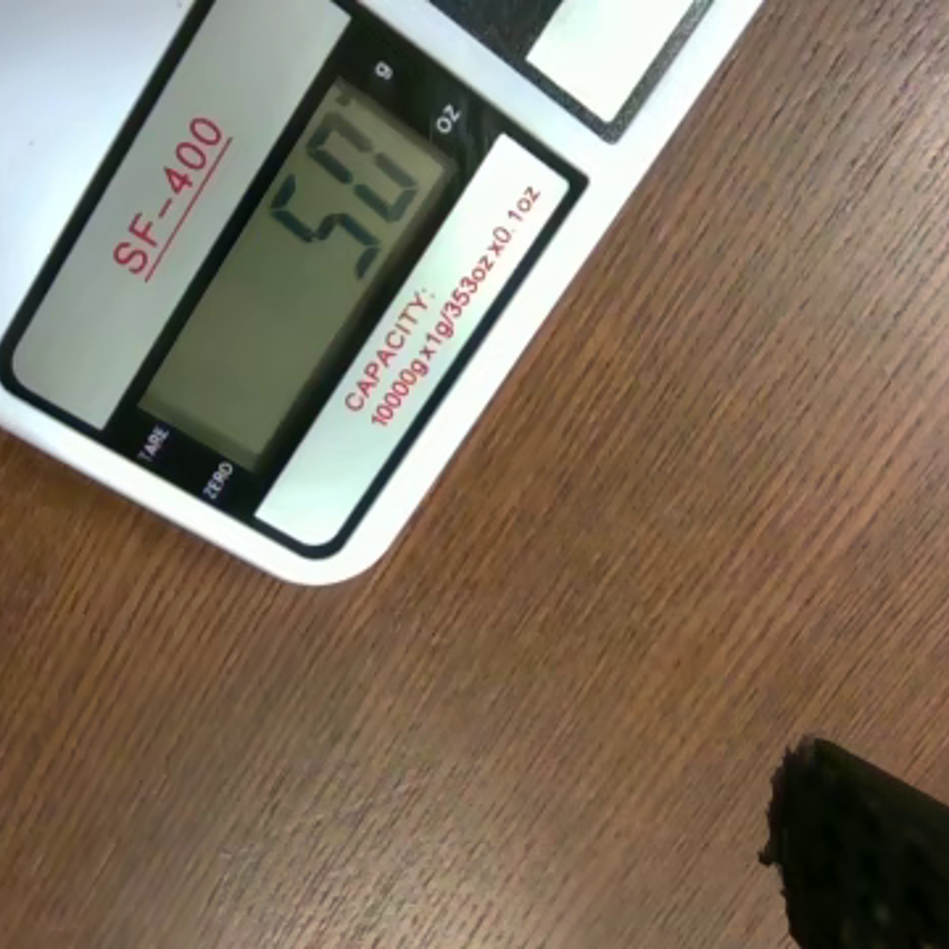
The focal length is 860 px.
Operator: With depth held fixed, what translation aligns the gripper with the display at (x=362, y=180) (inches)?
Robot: Shift 0.1 in to the left and 2.3 in up.
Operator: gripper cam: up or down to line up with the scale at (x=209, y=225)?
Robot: That's a move up.
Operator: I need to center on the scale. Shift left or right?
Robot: The scale? left.
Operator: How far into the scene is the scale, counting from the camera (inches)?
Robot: Roughly 4.5 in.
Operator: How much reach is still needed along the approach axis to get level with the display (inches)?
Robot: Something like 2.0 in.
